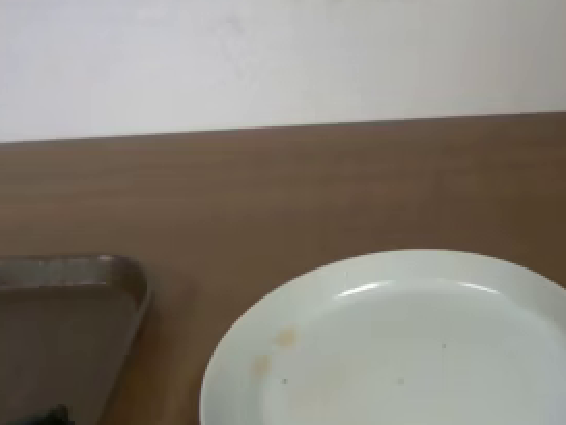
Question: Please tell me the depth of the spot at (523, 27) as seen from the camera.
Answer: Estimated at 0.560 m.

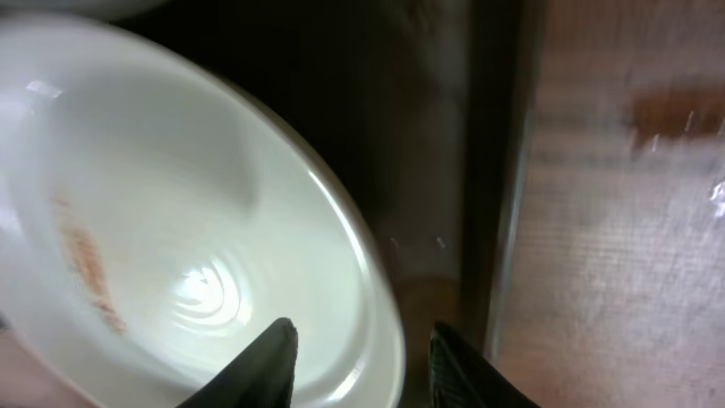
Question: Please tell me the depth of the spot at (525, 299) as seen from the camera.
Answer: Estimated at 0.127 m.

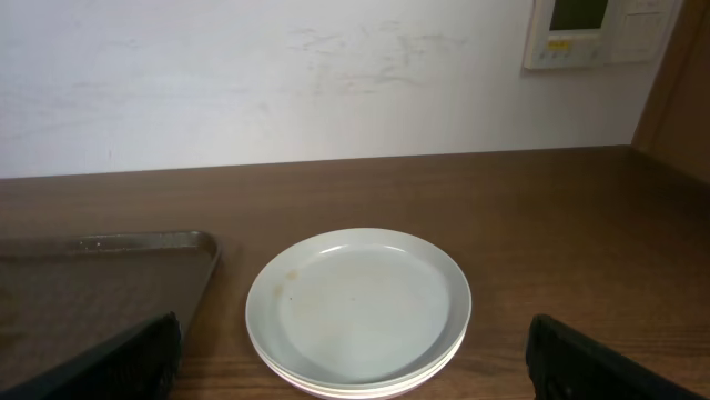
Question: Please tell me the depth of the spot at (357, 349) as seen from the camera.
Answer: Estimated at 0.280 m.

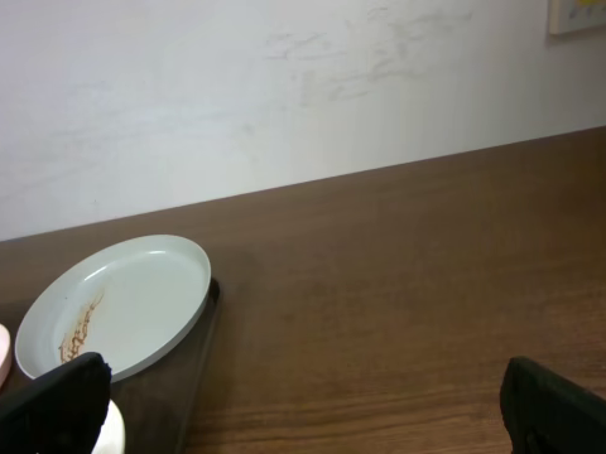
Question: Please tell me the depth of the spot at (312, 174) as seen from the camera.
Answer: Estimated at 0.622 m.

